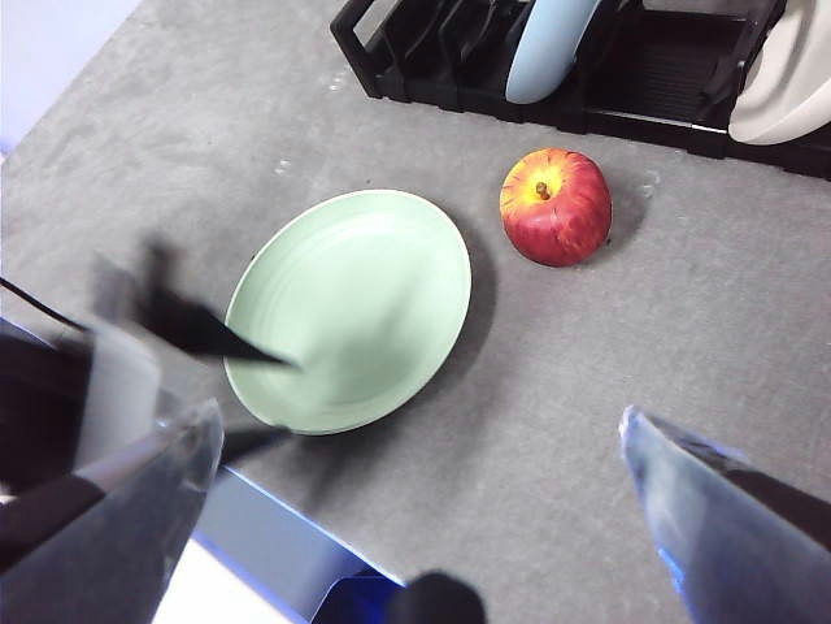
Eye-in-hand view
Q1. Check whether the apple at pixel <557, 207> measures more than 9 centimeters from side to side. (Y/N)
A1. N

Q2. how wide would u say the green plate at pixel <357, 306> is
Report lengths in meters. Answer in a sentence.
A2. Side to side, the width of the green plate at pixel <357, 306> is about 0.200 meters.

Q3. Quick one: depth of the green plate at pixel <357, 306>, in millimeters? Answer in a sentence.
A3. Along the camera's viewing axis, the green plate at pixel <357, 306> is 452 millimeters out.

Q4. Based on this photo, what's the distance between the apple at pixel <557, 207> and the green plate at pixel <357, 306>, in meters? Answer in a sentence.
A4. The 3D distance between the apple at pixel <557, 207> and the green plate at pixel <357, 306> comes to 0.176 meters.

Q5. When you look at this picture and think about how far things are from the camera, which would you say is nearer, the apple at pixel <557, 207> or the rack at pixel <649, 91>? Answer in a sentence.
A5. Looking at the apple at pixel <557, 207> and the rack at pixel <649, 91>, the camera sits closer to the apple.

